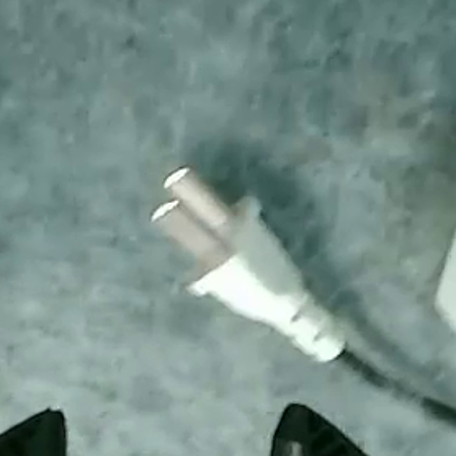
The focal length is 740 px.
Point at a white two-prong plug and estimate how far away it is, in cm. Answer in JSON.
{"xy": [245, 268], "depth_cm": 15.6}
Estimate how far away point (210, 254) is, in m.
0.160
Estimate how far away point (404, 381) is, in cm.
17.4
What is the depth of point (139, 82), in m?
0.152
